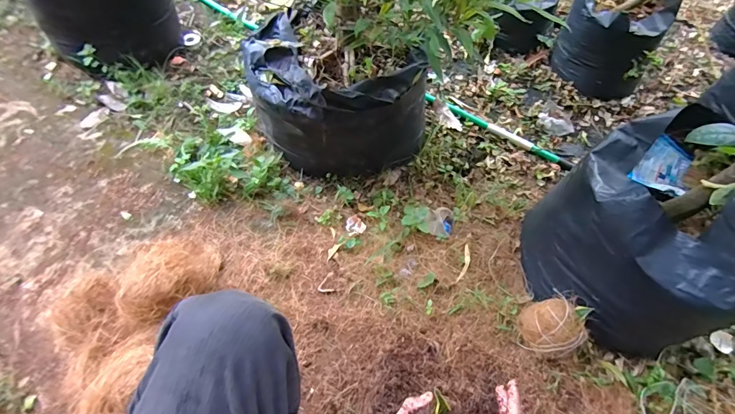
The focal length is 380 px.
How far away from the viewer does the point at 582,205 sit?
579 mm

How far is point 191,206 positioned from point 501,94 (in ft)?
2.89

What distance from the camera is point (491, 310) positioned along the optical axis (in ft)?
2.31

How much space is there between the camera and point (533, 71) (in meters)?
1.17

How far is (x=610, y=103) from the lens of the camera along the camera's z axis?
111.7 centimetres

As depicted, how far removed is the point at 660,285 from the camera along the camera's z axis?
492 mm

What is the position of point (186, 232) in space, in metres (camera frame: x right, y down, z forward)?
(-0.350, 0.048, 0.764)

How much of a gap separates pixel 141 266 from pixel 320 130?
367 millimetres

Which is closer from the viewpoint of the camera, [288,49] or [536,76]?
[288,49]

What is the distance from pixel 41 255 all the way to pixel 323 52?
65.6cm

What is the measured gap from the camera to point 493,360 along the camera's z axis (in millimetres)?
654

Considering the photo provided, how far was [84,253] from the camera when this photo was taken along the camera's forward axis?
0.74m

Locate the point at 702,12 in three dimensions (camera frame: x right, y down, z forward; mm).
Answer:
(1418, -825, 1487)

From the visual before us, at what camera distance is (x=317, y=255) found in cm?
75.0

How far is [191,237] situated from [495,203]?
0.64 m

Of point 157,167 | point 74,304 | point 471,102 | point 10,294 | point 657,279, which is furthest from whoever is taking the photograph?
point 471,102

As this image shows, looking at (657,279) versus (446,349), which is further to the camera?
(446,349)

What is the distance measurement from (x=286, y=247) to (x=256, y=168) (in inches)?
7.31

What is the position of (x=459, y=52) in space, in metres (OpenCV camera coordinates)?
(0.307, -0.513, 1.225)

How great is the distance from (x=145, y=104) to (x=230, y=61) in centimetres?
26.1

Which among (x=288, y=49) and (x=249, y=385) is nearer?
(x=249, y=385)

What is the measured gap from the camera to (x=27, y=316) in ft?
2.24

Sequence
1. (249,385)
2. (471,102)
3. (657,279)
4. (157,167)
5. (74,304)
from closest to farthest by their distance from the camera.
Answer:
(249,385), (657,279), (74,304), (157,167), (471,102)
